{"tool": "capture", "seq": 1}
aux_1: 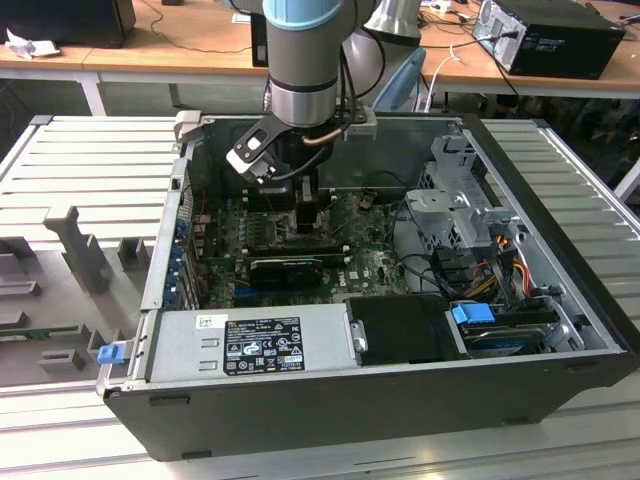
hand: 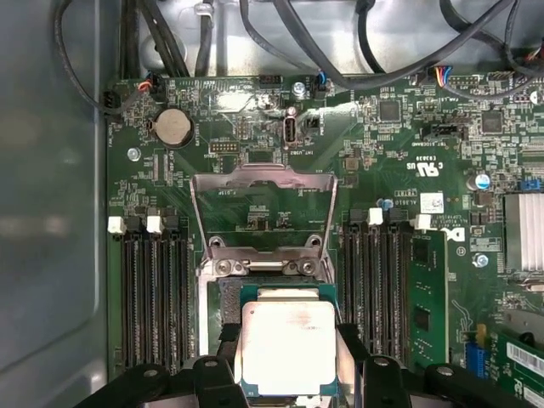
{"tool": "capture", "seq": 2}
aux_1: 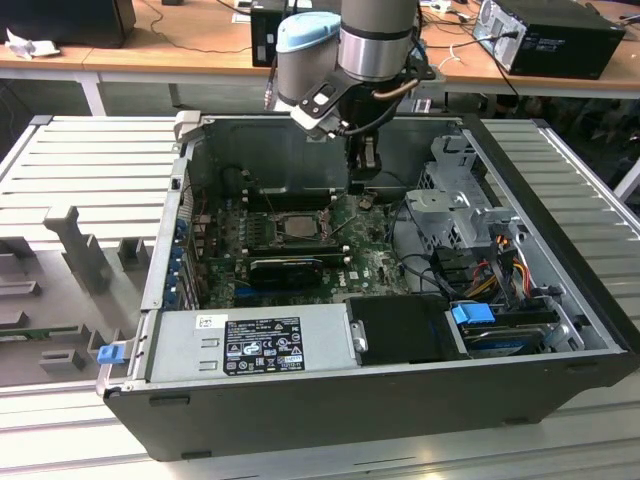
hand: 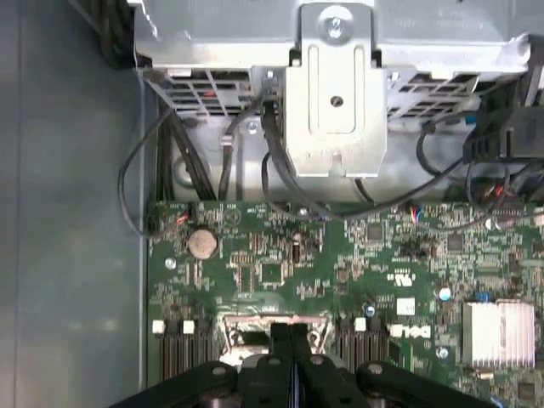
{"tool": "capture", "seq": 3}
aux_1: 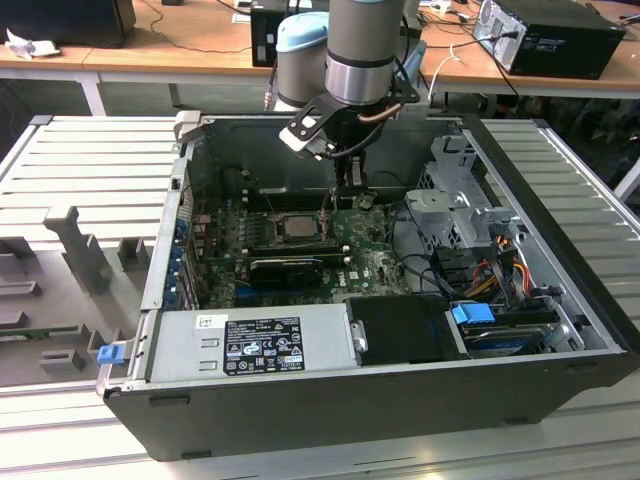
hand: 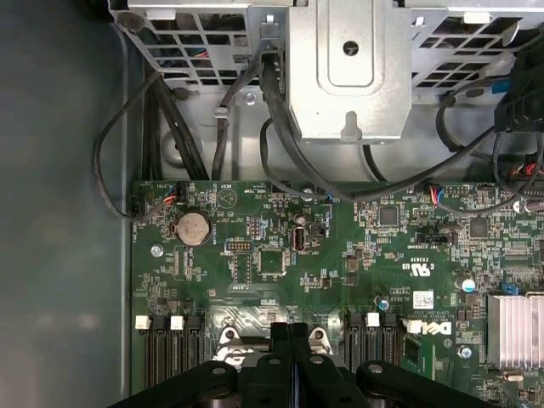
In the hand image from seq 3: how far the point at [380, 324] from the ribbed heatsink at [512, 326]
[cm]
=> About 8.0 cm apart.
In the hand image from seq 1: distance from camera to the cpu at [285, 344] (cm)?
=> Looks like 15.4 cm.
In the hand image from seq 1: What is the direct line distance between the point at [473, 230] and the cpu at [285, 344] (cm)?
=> Straight line: 12.4 cm.
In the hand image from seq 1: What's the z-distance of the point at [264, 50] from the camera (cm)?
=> Maybe 20.7 cm.
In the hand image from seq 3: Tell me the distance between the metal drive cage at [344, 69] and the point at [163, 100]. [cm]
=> Just about 13.1 cm.
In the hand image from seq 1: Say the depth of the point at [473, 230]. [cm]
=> About 18.9 cm from the camera.
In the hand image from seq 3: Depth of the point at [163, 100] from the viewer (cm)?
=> Roughly 21.7 cm.
